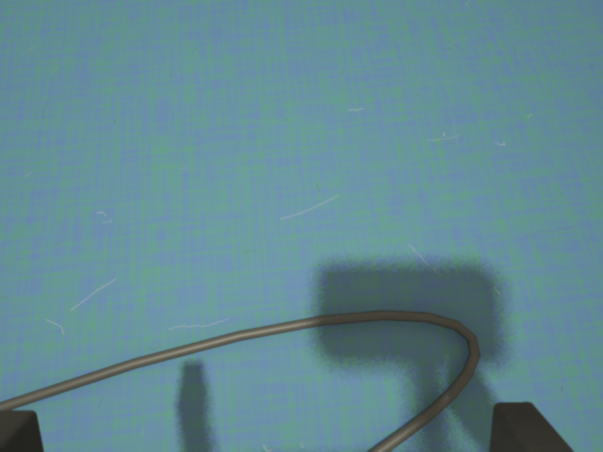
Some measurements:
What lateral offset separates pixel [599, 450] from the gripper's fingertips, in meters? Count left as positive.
-0.136
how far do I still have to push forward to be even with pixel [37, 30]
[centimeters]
20.0
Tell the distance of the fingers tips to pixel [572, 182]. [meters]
0.208
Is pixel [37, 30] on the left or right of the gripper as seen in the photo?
left
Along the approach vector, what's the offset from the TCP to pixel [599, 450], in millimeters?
65
